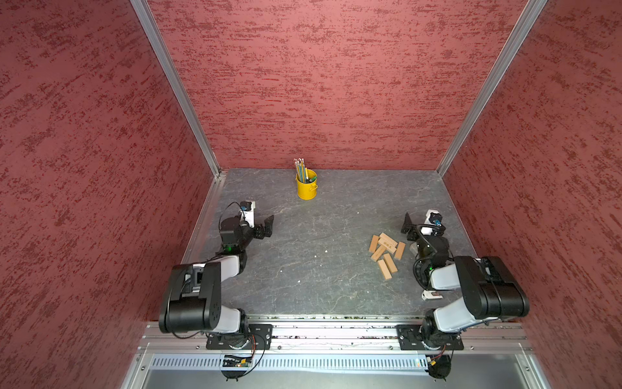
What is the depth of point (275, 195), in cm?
113.5
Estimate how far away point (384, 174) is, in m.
1.233
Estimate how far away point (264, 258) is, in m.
0.931
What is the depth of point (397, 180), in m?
1.206
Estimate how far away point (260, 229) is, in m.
0.822
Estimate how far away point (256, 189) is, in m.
1.156
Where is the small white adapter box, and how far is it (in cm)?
(426, 294), 82.3 cm
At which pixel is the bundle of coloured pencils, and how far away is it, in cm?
(303, 174), 105.3 cm
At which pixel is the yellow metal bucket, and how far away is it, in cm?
(306, 190), 106.0 cm
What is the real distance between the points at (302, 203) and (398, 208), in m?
0.450
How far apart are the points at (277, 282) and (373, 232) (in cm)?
44.3
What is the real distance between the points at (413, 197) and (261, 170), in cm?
78.1
